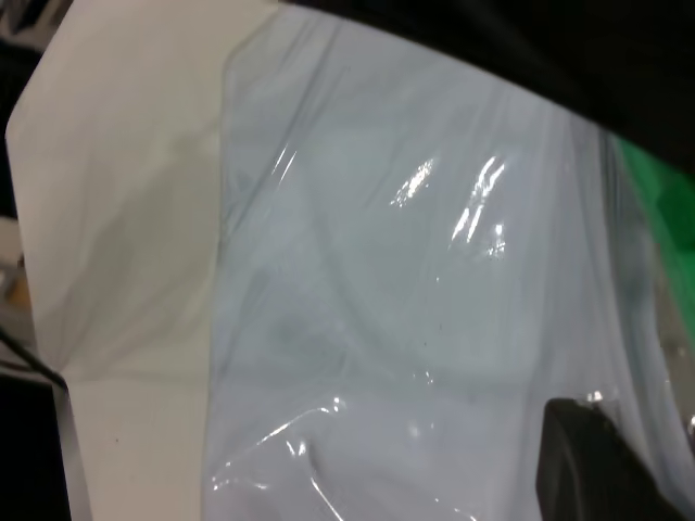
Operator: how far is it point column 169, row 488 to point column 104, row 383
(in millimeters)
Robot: 100 mm
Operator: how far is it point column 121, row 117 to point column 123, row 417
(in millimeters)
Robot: 230 mm
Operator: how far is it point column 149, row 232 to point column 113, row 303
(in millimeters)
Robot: 47 mm
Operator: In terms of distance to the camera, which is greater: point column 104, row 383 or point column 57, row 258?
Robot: point column 57, row 258
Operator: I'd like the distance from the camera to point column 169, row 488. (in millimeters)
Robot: 293 mm
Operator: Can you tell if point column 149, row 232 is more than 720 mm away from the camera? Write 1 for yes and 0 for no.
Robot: 0
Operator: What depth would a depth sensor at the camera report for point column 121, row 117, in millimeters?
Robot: 474 mm
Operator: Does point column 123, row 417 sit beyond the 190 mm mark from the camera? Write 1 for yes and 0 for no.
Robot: 1
